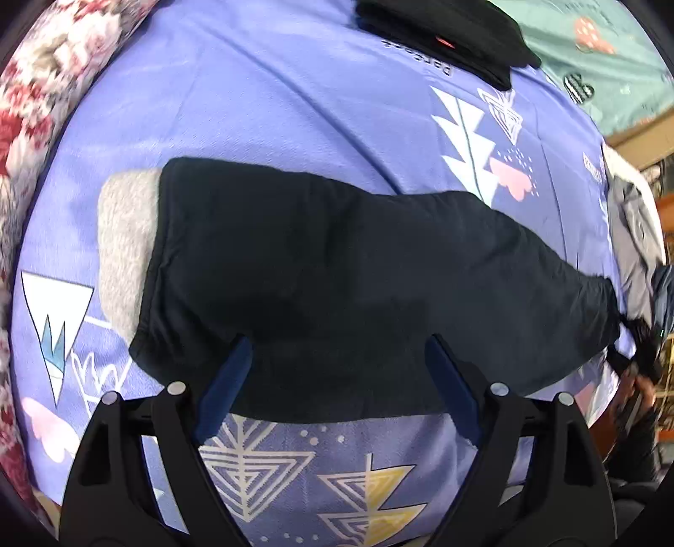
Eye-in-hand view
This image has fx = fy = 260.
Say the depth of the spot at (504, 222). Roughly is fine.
about 8 inches

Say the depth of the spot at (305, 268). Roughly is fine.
about 6 inches

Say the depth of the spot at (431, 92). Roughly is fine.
about 9 inches

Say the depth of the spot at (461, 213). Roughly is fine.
about 7 inches

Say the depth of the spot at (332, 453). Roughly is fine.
about 6 inches

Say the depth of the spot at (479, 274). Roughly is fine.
about 7 inches

